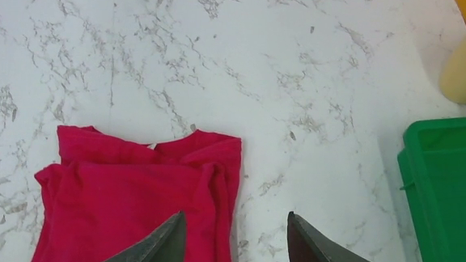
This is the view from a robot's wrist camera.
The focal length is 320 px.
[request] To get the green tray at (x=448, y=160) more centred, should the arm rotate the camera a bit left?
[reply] No
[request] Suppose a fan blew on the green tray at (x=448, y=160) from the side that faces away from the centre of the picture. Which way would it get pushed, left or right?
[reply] Left
